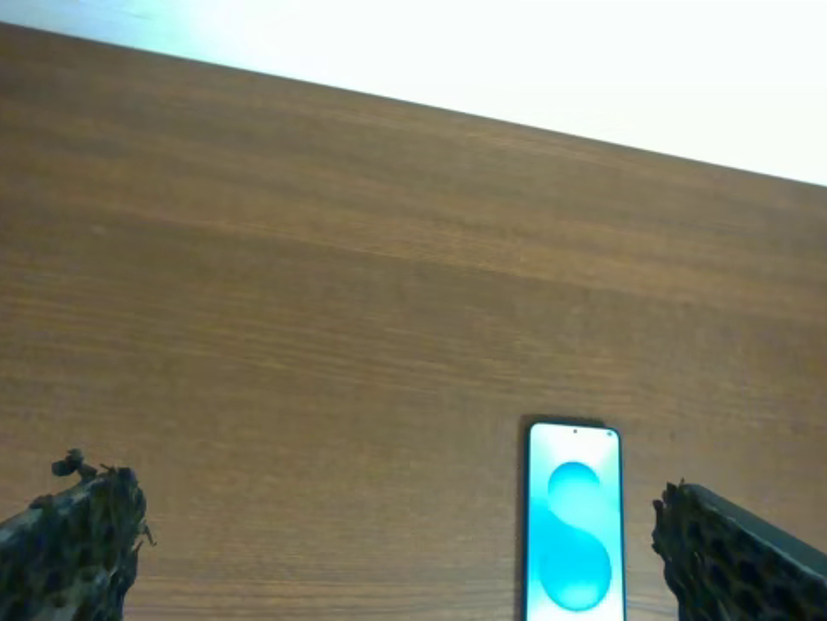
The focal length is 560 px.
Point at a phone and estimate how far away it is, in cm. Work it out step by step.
Pixel: (572, 554)
Edge pixels: (526, 520), (622, 520)
Span in the image = 622 - 526 = 96 px
Actual span ≈ 7.5 cm
Depth = focal length · actual span / span in the image = 560 · 7.5 / 96 = 43.8 cm
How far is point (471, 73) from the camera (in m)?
0.462
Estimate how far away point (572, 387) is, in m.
0.453
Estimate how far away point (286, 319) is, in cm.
42.6
